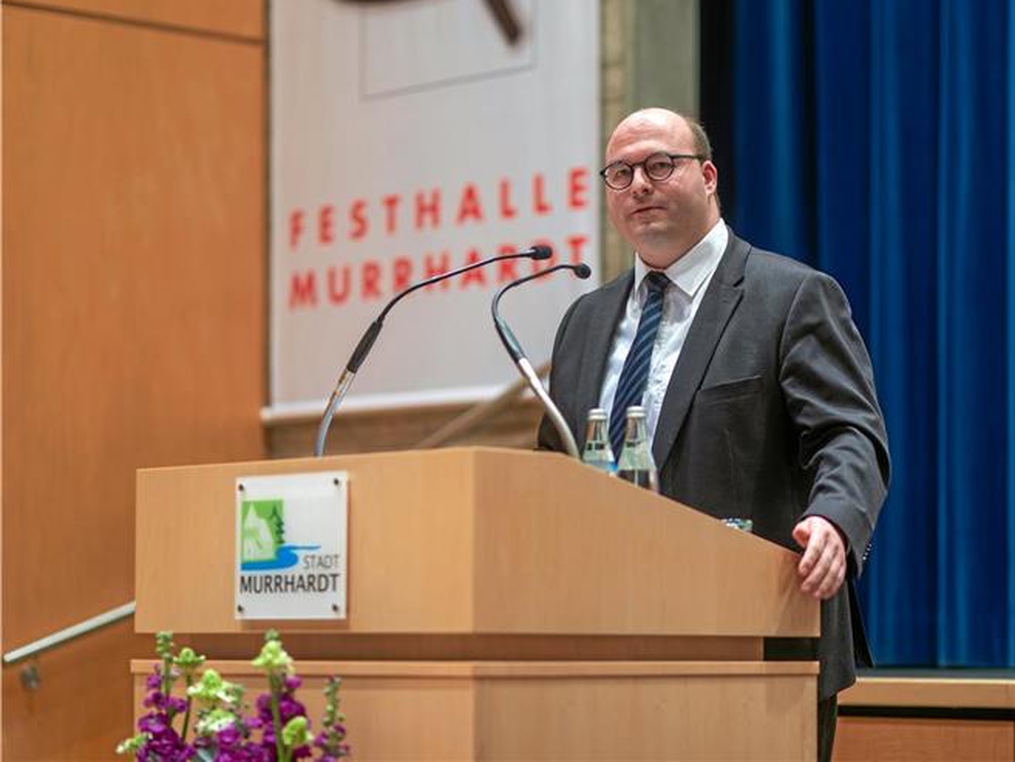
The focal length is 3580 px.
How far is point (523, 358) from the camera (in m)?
4.832
